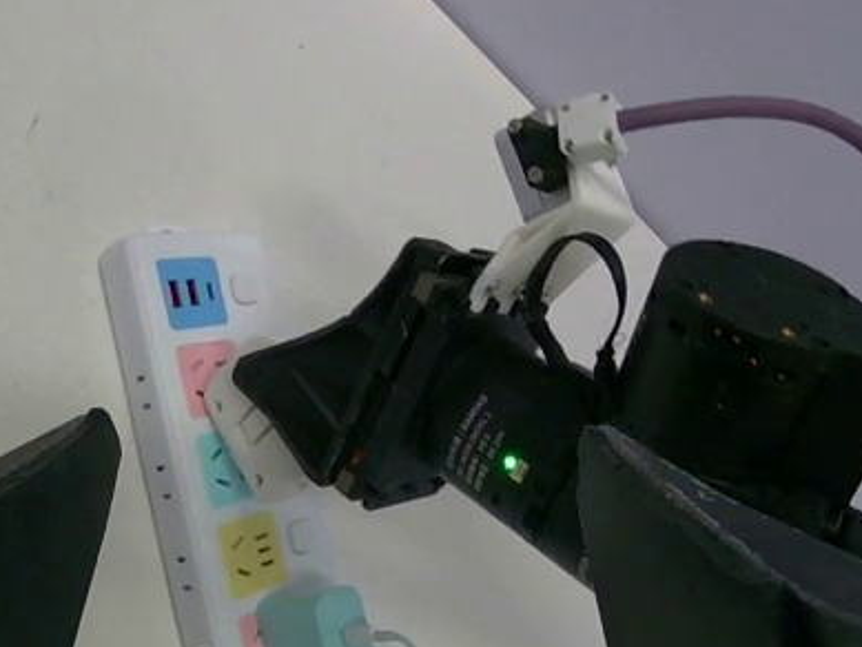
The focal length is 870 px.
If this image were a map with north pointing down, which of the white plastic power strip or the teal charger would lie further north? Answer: The teal charger
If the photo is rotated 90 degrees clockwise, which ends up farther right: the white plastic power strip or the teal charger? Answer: The white plastic power strip
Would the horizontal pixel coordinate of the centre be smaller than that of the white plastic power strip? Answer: No
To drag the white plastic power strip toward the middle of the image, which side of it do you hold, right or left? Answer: Right
